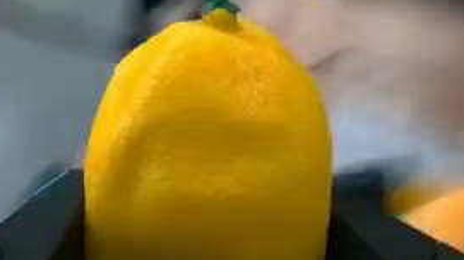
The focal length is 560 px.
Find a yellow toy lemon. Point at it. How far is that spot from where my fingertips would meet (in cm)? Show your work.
Where the fingertips would meet: pixel (202, 198), depth ~ 11.0 cm
Yellow toy lemon: pixel (209, 200), depth ~ 7.9 cm
Ahead = object depth - fingertip depth = 7.9 - 11.0 = -3.1 cm
Right of the fingertips ~ -0.2 cm
Down from the fingertips ~ -0.5 cm
Total distance = sqrt(ahead**2 + right**2 + down**2) = sqrt((-3.1)**2 + (-0.2)**2 + (-0.5)**2) = 3.1 cm
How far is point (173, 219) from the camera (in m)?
0.08
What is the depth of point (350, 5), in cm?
64.8
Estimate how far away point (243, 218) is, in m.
0.08
